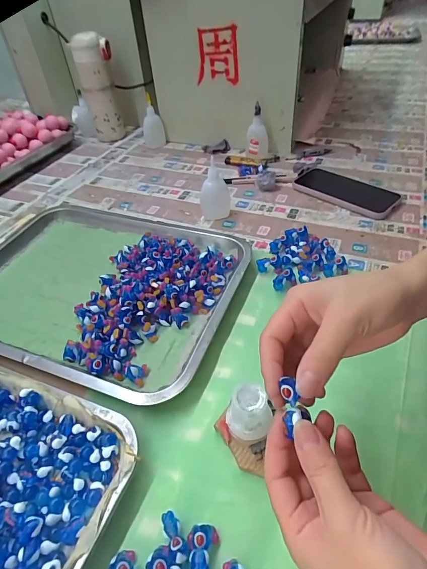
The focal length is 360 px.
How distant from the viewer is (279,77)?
744mm

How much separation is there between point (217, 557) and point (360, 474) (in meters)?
0.12

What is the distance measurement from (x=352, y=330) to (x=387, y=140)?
0.67m

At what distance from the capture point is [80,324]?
0.41 metres

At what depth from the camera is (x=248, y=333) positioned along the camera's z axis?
0.39 metres

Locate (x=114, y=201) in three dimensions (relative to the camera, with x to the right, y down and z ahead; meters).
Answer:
(-0.176, -0.147, 0.632)

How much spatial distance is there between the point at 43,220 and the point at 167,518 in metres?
0.48

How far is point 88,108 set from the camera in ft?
2.77

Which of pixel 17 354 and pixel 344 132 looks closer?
pixel 17 354

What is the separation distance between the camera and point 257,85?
726 millimetres

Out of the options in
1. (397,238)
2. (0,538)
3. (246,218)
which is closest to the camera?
(0,538)

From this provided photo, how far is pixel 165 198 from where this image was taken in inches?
24.62

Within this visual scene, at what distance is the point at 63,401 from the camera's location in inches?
12.59

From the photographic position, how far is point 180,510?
26.9cm

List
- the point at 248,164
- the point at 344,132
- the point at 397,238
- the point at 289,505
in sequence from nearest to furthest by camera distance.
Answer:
the point at 289,505 < the point at 397,238 < the point at 248,164 < the point at 344,132

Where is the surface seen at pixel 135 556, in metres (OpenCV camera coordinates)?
(-0.054, 0.191, 0.249)

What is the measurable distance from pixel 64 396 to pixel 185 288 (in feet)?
0.56

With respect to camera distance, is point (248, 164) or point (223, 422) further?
point (248, 164)

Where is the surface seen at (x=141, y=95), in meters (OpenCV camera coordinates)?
(-0.173, -0.453, 0.852)

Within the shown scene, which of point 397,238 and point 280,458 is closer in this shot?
point 280,458

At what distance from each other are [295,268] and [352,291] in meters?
0.24

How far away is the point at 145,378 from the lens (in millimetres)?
354

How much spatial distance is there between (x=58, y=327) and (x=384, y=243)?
431 mm
